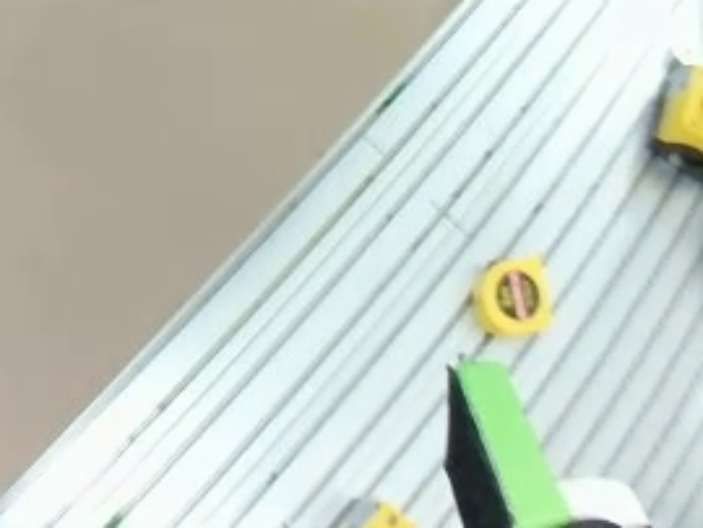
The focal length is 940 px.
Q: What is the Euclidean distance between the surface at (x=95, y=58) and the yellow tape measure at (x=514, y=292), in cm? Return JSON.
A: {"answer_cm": 37.3}
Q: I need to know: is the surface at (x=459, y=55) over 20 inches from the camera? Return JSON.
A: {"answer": true}
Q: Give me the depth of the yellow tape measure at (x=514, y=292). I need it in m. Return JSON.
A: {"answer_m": 0.734}
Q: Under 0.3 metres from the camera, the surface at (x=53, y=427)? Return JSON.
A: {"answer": false}
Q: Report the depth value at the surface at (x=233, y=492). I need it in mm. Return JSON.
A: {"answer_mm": 644}
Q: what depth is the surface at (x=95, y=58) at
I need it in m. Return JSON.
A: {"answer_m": 0.529}
